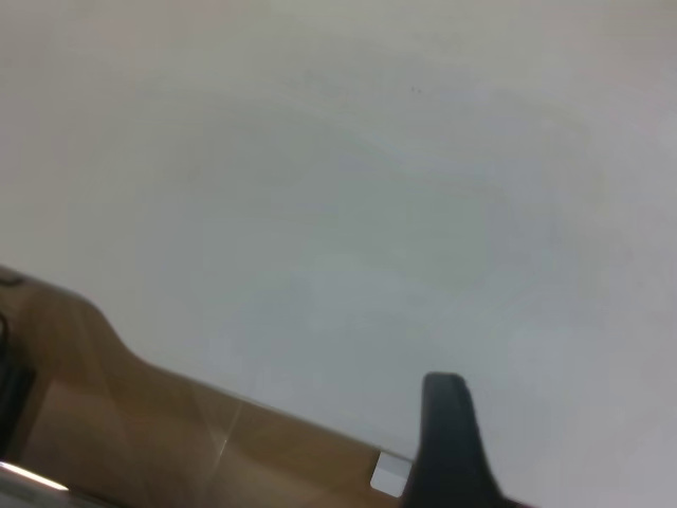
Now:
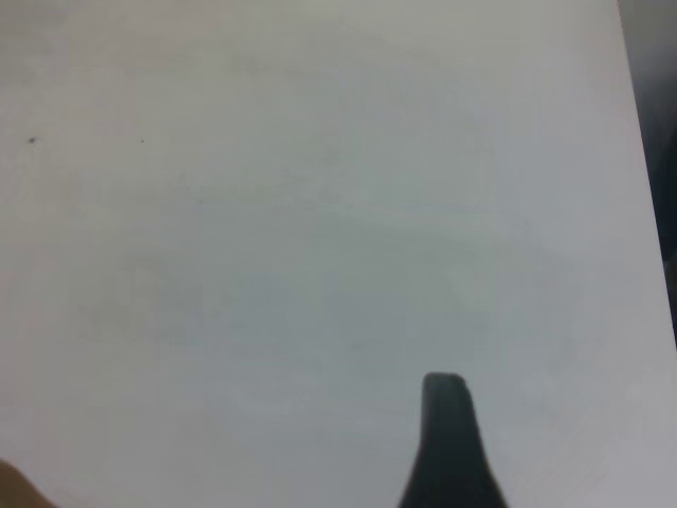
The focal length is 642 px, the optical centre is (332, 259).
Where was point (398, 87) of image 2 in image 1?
out of view
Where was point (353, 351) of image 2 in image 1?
[447, 264]
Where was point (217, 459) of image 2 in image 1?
[293, 344]
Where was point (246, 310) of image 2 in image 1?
[344, 201]
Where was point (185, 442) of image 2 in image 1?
[265, 322]
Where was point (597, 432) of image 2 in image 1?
out of view
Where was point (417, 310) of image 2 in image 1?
[524, 233]
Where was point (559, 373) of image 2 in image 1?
[665, 328]
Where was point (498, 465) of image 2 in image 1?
[576, 408]
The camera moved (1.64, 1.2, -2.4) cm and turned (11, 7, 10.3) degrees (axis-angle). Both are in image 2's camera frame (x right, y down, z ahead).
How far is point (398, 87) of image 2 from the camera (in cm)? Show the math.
Match in image 1: out of view, so can't triangulate
Depth ≈ 59.4 cm
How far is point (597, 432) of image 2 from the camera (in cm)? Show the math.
Match in image 1: out of view, so can't triangulate
Depth ≈ 44.3 cm
